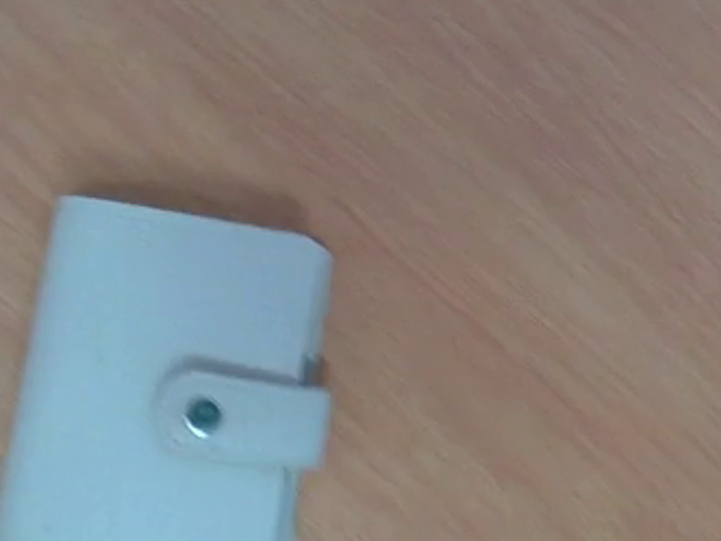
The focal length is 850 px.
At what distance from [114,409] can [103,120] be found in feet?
0.28

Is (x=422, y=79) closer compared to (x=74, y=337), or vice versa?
(x=74, y=337)

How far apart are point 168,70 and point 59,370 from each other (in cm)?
9.3

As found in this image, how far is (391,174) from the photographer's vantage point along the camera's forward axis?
0.26m

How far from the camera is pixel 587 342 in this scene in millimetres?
271

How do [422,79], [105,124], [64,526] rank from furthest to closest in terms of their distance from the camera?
[422,79] → [105,124] → [64,526]

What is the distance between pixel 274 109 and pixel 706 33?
152 millimetres

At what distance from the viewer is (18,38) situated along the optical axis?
0.24 metres

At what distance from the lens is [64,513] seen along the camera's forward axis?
0.726 feet

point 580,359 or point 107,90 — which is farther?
point 580,359

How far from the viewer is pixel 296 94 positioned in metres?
0.26

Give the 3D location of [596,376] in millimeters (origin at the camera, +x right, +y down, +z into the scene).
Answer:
(74, 33, 271)

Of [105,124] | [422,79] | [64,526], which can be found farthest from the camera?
[422,79]

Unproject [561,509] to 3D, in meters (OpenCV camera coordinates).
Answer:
(0.061, 0.073, 0.265)

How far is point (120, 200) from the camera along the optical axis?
0.24 metres

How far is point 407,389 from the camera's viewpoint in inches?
10.14

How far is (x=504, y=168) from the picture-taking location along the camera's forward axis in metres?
0.27

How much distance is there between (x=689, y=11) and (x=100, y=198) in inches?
8.07

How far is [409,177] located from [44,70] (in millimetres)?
113

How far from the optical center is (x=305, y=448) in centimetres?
23.4

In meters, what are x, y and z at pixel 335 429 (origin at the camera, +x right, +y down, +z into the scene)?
(-0.008, 0.046, 0.252)

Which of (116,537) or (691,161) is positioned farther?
(691,161)

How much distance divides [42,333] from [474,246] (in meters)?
0.13
